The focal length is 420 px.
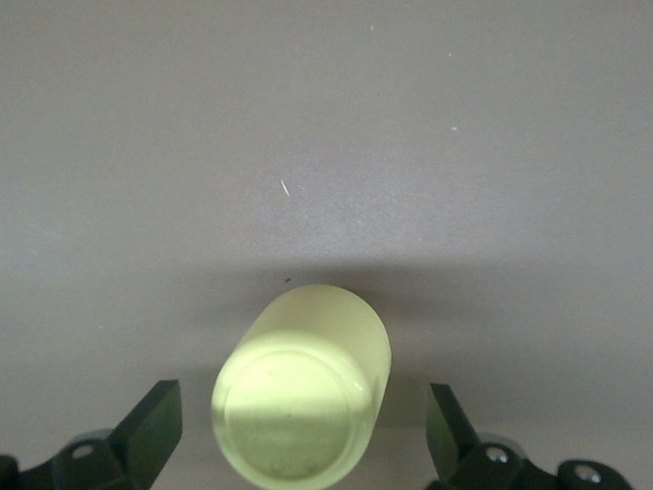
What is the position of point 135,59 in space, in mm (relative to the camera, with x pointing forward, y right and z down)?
(235, -107, -104)

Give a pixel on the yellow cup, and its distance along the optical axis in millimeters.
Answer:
(301,398), 139 millimeters

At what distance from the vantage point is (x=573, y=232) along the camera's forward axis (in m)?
0.210

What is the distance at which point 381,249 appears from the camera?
220 mm

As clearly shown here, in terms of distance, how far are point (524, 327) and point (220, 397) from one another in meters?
0.153

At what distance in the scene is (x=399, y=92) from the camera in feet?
0.722

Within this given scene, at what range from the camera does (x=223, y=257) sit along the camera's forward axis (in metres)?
0.228

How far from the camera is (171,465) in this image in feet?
0.751

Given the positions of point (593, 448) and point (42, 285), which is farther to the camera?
point (42, 285)

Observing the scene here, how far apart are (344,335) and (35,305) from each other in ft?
0.624

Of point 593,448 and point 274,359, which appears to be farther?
point 593,448

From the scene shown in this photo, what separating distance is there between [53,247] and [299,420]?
0.184 metres

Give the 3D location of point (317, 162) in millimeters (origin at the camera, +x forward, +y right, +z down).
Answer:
(224, -5, -44)

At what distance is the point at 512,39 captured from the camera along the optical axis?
215mm

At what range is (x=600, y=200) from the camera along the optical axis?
0.686ft

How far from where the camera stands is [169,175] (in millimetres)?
232

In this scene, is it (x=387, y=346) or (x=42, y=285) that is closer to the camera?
(x=387, y=346)

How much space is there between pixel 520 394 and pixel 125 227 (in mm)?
228
